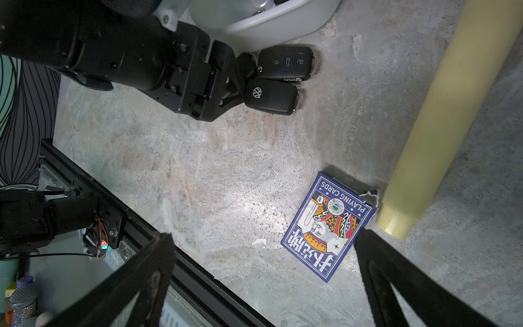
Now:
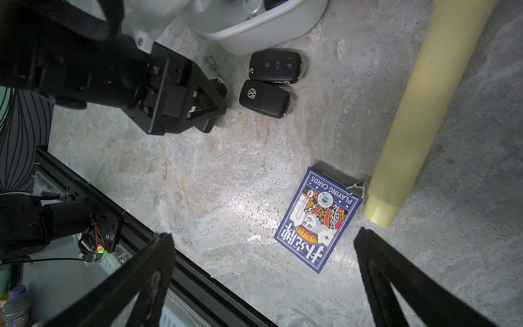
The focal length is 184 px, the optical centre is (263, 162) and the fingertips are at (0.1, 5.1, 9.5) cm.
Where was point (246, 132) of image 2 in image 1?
[253, 132]
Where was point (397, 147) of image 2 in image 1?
[418, 153]
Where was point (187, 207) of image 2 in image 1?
[191, 206]
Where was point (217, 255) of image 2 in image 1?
[221, 257]
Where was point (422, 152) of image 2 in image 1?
[446, 159]
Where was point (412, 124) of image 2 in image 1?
[436, 129]
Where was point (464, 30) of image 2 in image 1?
[501, 26]
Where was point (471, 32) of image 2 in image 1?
[508, 29]
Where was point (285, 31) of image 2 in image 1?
[297, 26]
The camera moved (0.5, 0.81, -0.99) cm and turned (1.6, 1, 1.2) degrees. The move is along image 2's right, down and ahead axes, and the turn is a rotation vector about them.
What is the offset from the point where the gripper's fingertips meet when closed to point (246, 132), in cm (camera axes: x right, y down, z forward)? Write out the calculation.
Match in image 1: (253, 132)
Lens distortion: small
With the camera's turn undone = (253, 132) rotated by (-1.6, -1, -1.2) degrees = (249, 137)
Parallax in y = 137 − 132 = 5 px, too small to triangulate
Depth ≈ 25.5 cm
Right of the camera ≈ -2.2 cm
Down from the camera ≈ -3.8 cm
From the fingertips = (right, down, depth) − fingertips = (-2.2, -3.8, 25.5) − (0.1, 5.1, 9.5) = (-2.3, -8.9, 16.0) cm
If I closed now, would that point be between the fingertips? no
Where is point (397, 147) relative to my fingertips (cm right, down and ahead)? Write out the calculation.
Match in image 1: (418, 153)
Lens distortion: small
With the camera's turn undone = (418, 153) rotated by (-1.6, -1, -1.2) degrees = (412, 155)
Parallax in x = 412 − 397 = 15 px
Pixels from centre = 412 − 263 = 149 px
Depth = (focal length × move right − pixels from centre × move ahead) / parallax = (184 × 0.5 − 149 × (-0.99)) / 15 = (92 − (-147.51)) / 15 = 239.51 / 15 = 16.0 cm
Right of the camera = (x − centre x) × depth / focal length = (397 − 263) × 16.0 / 184 = 11.7 cm
Down from the camera = (y − centre y) × depth / focal length = (147 − 162) × 16.0 / 184 = -1.3 cm
From the fingertips = (right, down, depth) − fingertips = (11.7, -1.3, 16.0) − (0.1, 5.1, 9.5) = (11.6, -6.4, 6.5) cm
If I closed now, would that point be between the fingertips? no
